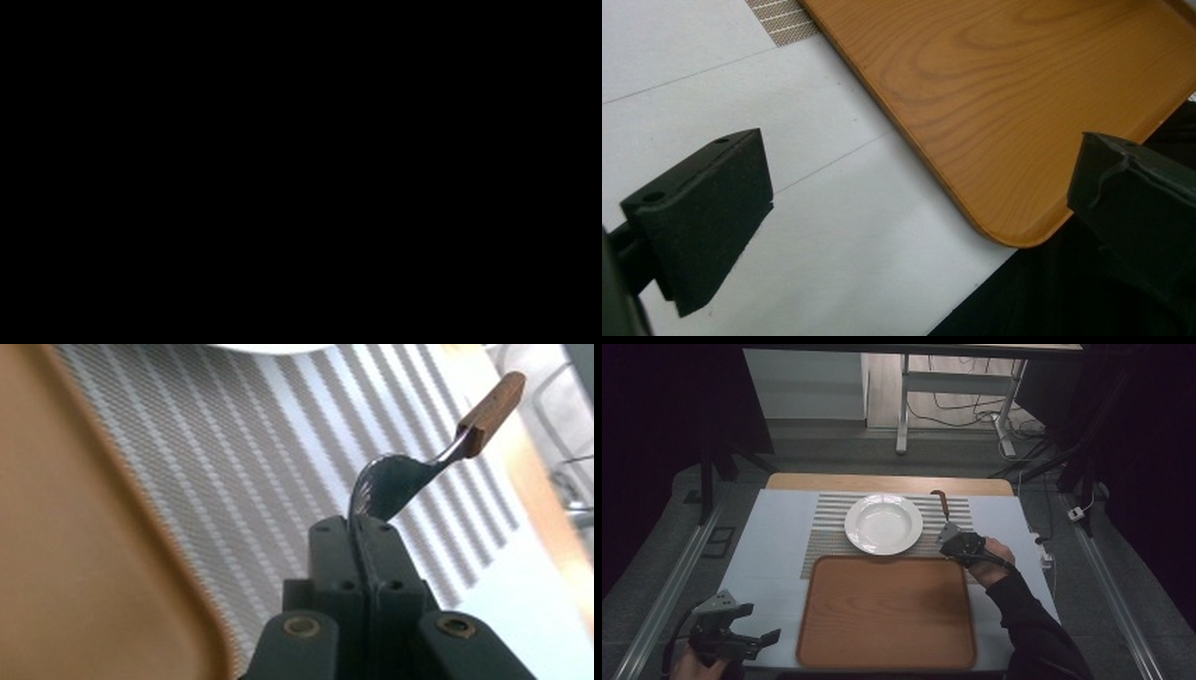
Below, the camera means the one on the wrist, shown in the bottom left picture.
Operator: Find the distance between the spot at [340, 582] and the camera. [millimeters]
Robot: 87 millimeters
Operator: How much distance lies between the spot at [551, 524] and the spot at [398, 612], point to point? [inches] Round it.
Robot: 12 inches
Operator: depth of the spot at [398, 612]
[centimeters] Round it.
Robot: 8 centimeters
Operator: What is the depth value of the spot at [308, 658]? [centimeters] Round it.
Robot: 7 centimeters
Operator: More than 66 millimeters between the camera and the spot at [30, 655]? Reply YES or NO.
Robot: YES
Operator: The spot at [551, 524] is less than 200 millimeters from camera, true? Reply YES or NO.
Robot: NO
